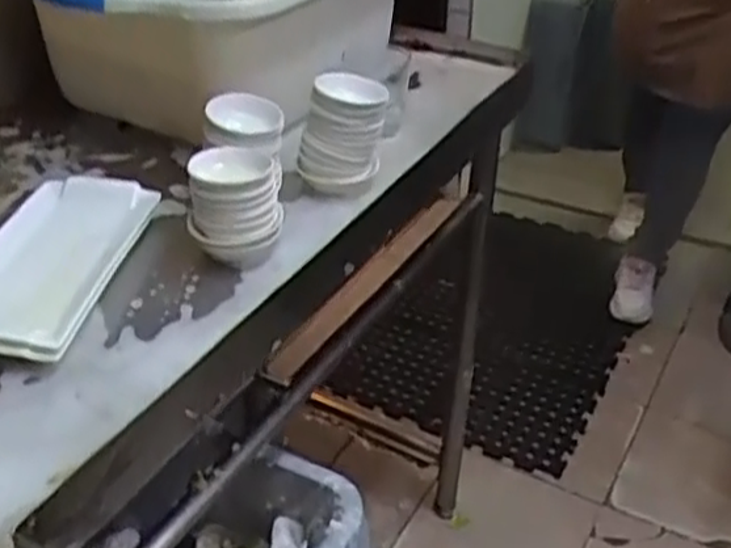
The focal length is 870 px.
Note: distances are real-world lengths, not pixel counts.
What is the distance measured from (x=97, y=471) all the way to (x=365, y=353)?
4.803ft

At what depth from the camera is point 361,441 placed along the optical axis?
1.81 metres

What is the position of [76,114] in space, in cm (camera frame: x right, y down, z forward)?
(-36.9, -20.4, 110.8)

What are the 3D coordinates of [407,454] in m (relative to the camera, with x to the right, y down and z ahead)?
(0.085, 0.366, 1.771)

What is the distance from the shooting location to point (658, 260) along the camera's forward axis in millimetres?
2300

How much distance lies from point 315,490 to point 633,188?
1708 millimetres

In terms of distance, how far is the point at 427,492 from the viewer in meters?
1.86

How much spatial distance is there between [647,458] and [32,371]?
4.436ft

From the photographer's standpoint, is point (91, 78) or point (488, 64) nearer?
point (91, 78)

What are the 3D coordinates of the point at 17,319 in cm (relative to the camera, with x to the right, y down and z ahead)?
(-28.1, 3.7, 70.1)

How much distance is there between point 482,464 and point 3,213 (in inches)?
46.71

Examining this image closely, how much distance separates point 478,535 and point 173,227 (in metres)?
1.02

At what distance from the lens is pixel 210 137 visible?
873 mm

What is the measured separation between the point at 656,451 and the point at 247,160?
48.45 inches

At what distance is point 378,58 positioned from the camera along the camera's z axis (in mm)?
1049

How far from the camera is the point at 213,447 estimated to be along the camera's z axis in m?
0.98

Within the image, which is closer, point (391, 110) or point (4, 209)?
point (4, 209)

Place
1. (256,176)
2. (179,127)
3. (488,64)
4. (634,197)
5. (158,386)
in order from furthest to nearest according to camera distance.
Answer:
(634,197) → (488,64) → (179,127) → (256,176) → (158,386)

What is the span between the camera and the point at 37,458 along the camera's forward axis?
0.61 metres

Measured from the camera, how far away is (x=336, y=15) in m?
0.93

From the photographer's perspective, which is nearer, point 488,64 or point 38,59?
point 38,59

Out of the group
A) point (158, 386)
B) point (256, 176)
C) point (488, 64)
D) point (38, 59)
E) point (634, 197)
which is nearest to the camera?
point (158, 386)

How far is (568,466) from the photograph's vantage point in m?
1.79
